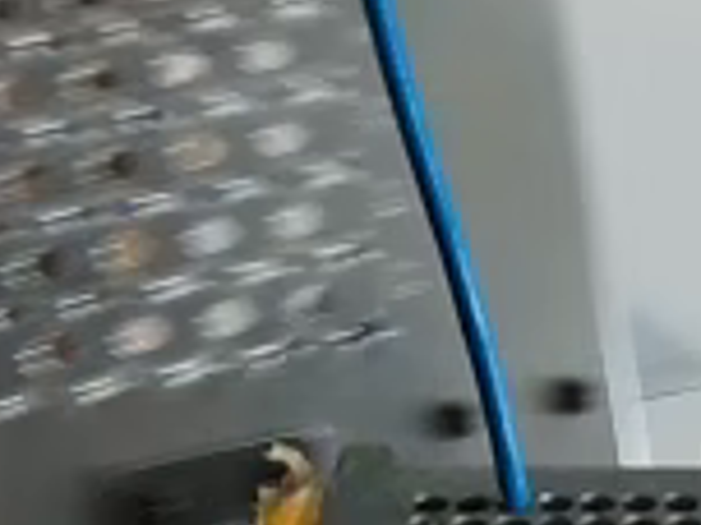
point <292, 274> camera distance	33.7 cm
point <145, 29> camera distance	33.9 cm
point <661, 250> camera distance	35.2 cm
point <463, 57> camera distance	34.1 cm
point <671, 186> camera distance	35.2 cm
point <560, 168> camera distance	34.1 cm
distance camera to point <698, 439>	35.4 cm
